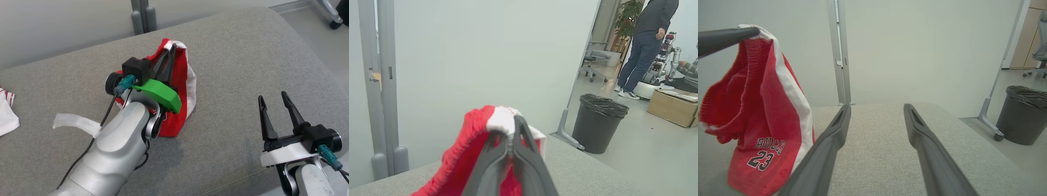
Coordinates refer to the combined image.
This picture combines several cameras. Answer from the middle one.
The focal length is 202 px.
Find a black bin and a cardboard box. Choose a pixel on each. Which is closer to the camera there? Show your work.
Black bin: pixel (598, 122), depth ≈ 118.1 cm
Cardboard box: pixel (678, 107), depth ≈ 233.5 cm
Comparison: 118.1 < 233.5
Closer: black bin
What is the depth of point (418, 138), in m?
0.683
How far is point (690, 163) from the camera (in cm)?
149.3
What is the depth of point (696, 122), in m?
2.326
